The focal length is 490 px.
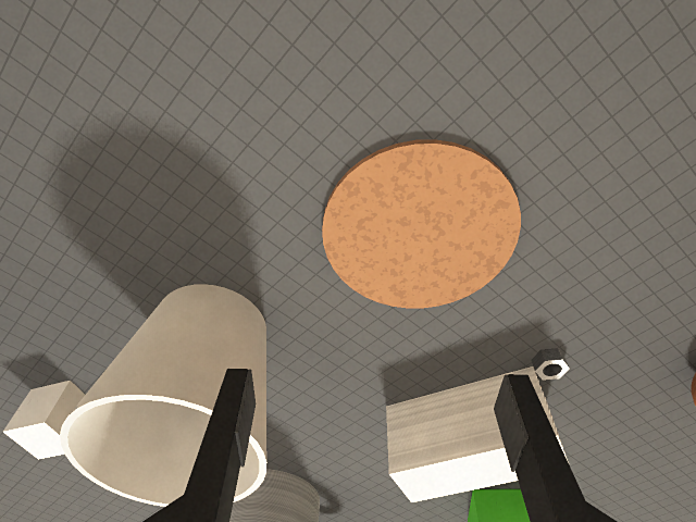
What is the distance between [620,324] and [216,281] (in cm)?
21.3

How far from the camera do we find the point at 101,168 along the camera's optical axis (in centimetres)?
21.3

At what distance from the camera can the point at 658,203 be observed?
0.708 feet

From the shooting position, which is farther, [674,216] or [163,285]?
[163,285]

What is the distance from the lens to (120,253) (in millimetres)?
241

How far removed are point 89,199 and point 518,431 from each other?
0.20 m

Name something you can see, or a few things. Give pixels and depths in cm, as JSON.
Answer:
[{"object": "cup", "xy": [173, 372], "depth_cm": 19.2}, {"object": "block", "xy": [451, 439], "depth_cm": 27.0}, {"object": "coaster", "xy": [421, 224], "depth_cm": 22.1}, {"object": "nut", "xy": [552, 365], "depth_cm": 27.8}]

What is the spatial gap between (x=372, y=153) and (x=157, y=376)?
12.4 cm

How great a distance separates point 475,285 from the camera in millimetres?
241

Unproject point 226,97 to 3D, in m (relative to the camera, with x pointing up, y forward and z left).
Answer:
(0.064, 0.193, 0.048)

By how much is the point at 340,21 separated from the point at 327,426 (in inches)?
9.64

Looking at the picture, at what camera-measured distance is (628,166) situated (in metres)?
0.21

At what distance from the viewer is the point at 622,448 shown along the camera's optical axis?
328mm

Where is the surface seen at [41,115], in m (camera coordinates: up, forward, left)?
(0.059, 0.199, 0.125)

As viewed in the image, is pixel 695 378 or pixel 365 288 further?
pixel 695 378

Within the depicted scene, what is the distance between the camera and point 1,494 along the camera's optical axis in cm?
38.9

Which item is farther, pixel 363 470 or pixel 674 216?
pixel 363 470

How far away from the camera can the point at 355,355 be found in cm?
28.0
